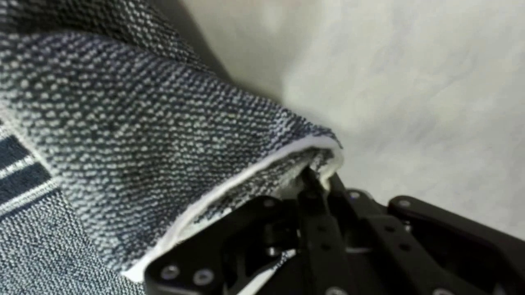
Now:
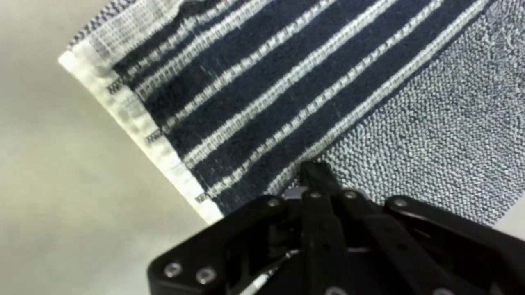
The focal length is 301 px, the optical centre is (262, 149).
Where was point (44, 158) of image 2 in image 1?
out of view
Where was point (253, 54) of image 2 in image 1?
out of view
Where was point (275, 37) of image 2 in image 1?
out of view
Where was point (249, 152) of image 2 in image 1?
out of view
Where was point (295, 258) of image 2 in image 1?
on the gripper
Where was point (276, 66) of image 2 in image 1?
out of view
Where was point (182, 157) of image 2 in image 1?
out of view
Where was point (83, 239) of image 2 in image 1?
out of view
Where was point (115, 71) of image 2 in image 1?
out of view
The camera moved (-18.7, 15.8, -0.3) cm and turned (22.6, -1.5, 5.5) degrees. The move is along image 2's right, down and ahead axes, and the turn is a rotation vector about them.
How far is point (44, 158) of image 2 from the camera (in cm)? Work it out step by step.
Same point in image 1: out of view, so can't triangulate
Estimated depth ≈ 14.6 cm
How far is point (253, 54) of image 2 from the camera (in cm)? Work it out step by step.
Same point in image 1: out of view, so can't triangulate
Estimated depth ≈ 16.1 cm
